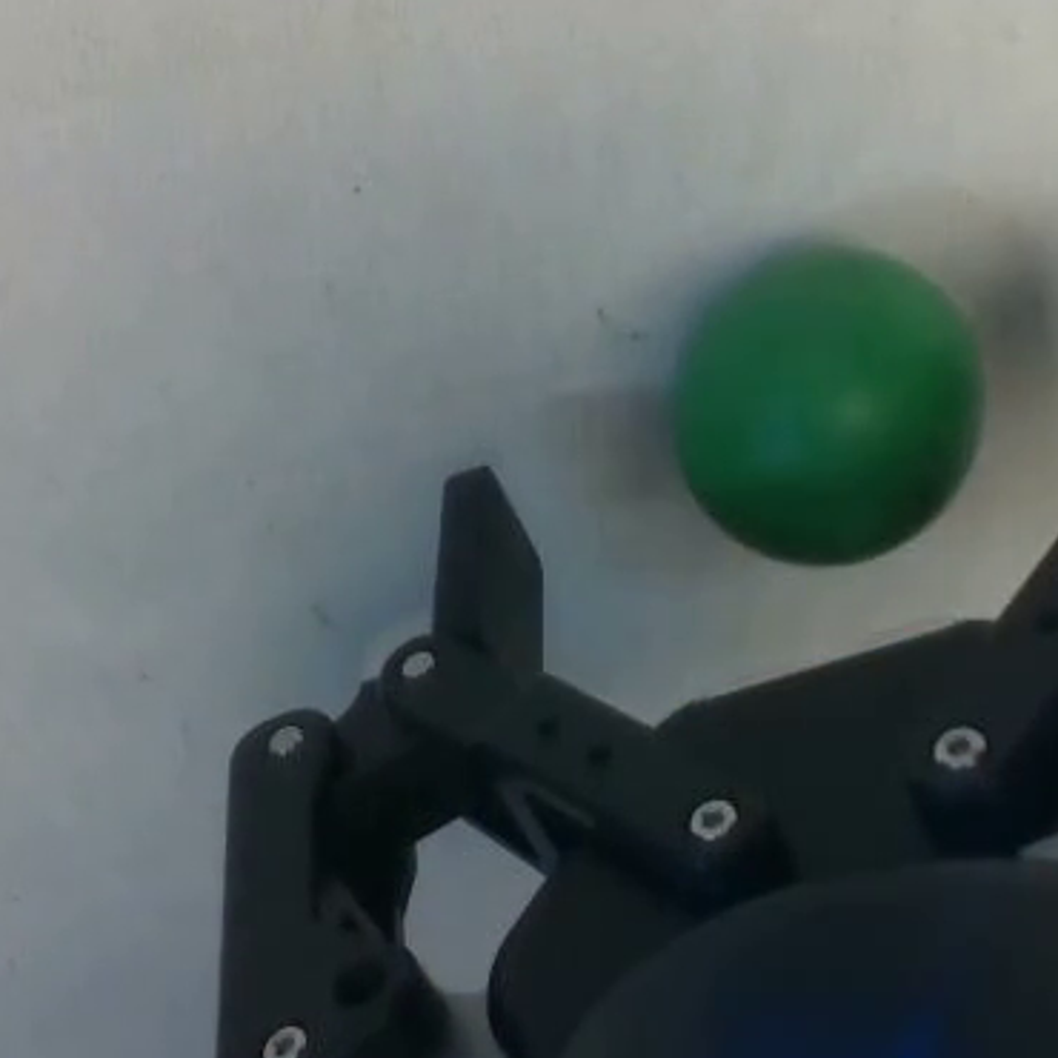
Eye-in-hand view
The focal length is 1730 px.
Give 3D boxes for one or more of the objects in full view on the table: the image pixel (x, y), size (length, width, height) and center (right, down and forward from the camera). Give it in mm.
green ball: [830, 401]; [37, 34, 39]; [39, -21, 235] mm

